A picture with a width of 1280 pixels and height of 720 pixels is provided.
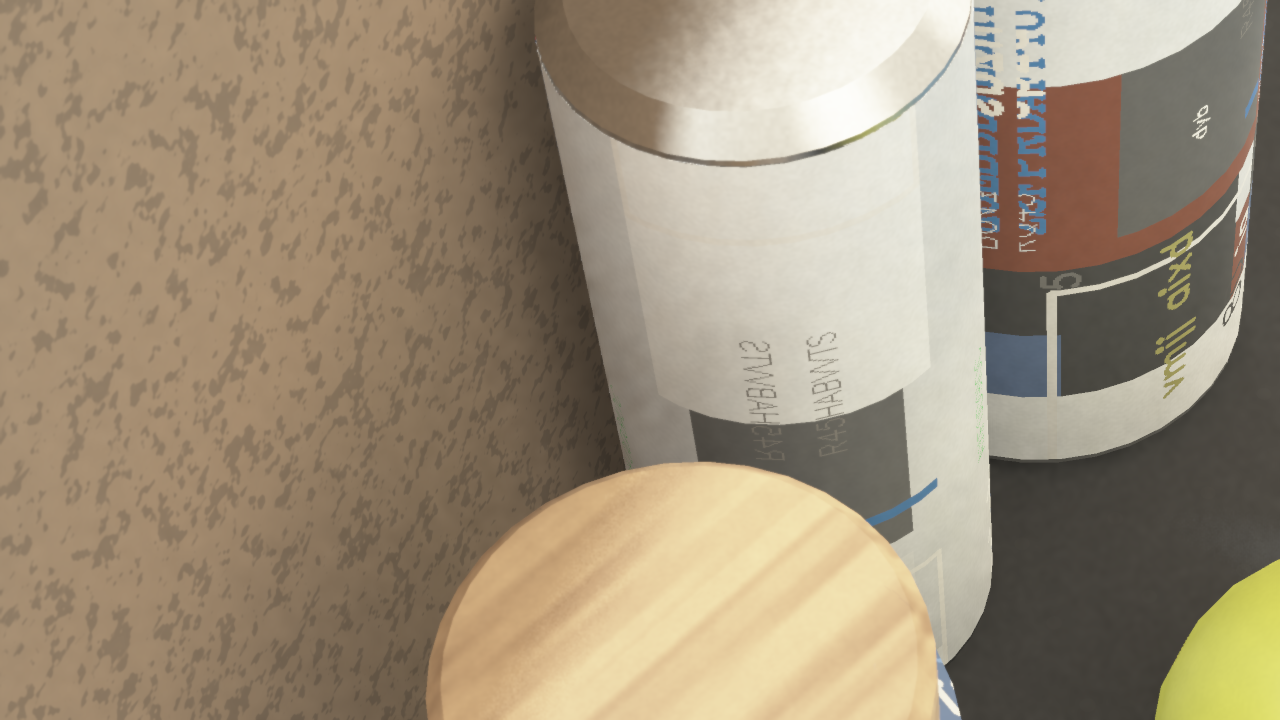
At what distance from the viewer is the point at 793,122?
32.1 centimetres

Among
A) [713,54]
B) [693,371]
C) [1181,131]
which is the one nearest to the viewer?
[713,54]

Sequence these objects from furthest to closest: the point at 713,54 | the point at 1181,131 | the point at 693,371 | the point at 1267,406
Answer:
the point at 1267,406 → the point at 1181,131 → the point at 693,371 → the point at 713,54

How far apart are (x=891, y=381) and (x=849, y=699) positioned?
6.7 centimetres

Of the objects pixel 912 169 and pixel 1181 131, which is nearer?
pixel 912 169

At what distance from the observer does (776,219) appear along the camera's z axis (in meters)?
0.330

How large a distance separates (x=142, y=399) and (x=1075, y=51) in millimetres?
139

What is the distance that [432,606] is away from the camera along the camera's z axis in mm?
384

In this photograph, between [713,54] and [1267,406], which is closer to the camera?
[713,54]

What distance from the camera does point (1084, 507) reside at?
17.42 inches

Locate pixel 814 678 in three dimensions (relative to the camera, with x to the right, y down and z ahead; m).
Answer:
(0.019, 0.035, 0.306)

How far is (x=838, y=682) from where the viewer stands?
0.305 metres

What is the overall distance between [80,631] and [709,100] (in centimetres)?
9.3

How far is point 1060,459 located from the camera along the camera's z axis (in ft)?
1.453

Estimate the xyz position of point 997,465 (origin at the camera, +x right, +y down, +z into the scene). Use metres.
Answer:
(0.057, 0.017, 0.449)

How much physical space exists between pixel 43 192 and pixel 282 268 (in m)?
0.050

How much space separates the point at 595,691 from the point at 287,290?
0.191ft

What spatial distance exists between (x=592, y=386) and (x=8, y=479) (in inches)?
5.67

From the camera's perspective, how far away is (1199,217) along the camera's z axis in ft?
1.340

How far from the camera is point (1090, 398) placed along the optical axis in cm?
43.1

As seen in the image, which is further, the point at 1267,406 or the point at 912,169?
the point at 1267,406

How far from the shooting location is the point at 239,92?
0.979 ft

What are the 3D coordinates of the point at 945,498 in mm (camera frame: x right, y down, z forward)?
(43, 19, 390)
